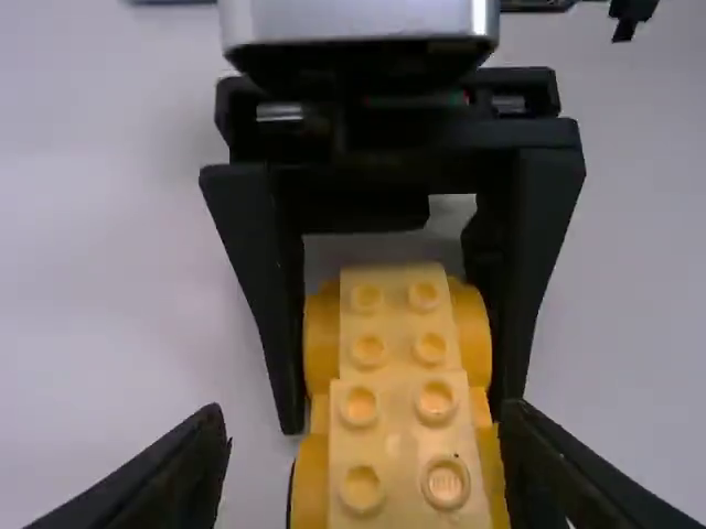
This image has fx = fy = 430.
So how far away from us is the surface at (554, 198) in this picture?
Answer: 11.6 cm.
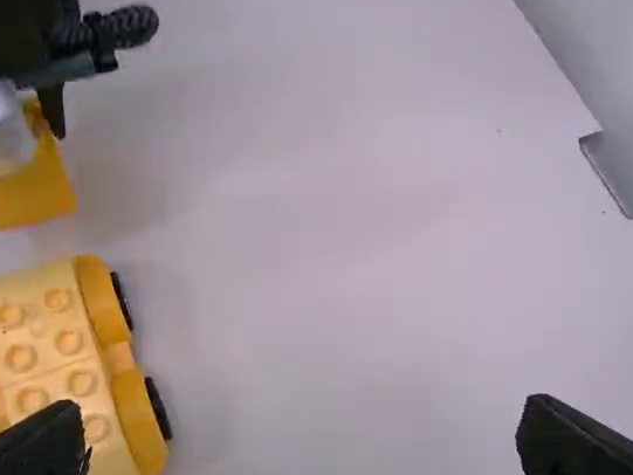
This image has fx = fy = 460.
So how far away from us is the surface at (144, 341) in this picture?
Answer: 20.2 cm.
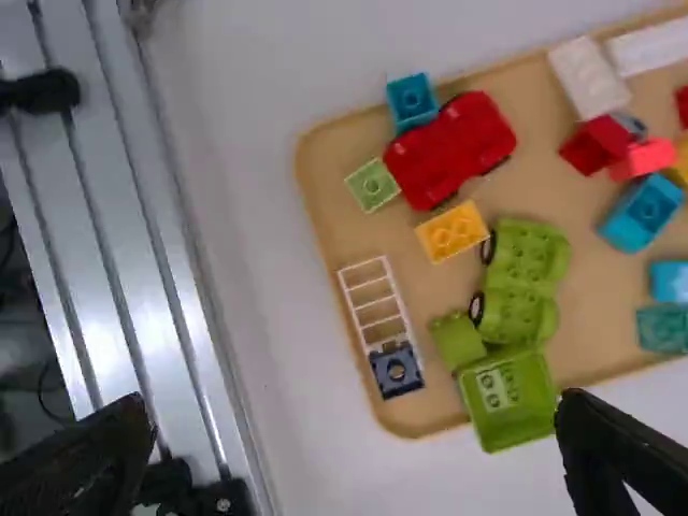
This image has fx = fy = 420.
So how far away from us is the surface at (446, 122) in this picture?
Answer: 31.6 cm.
